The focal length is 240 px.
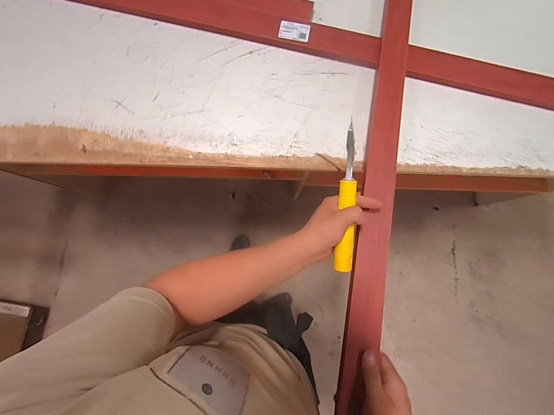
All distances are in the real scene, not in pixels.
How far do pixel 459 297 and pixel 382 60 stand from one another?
51.84 inches

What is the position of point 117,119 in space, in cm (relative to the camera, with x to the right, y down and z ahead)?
(-30.7, -17.0, 47.1)

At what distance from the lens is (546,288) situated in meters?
1.250

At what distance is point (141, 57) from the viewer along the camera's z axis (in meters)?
0.495

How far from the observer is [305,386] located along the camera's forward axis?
0.352 metres

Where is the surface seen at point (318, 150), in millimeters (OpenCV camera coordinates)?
(81, -110, 470)

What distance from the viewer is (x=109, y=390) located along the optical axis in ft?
0.536

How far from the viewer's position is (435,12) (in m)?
0.542

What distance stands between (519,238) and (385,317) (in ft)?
2.755

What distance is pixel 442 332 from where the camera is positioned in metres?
1.212

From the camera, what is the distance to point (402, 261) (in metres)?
1.280

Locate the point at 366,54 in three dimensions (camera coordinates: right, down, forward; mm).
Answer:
(181, -310, 495)

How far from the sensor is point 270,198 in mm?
1317

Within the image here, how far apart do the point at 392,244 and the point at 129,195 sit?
4.597 ft

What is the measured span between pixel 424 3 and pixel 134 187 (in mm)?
1294

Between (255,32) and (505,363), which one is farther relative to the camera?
(505,363)

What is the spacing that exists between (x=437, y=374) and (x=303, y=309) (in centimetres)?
69.3

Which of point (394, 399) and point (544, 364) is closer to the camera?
point (394, 399)

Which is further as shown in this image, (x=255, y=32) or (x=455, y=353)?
(x=455, y=353)

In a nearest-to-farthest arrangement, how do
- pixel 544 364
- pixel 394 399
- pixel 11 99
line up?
pixel 394 399
pixel 11 99
pixel 544 364

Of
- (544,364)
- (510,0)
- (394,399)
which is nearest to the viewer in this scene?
(394,399)

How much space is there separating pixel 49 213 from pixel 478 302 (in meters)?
2.275

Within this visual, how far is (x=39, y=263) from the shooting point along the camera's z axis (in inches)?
47.94
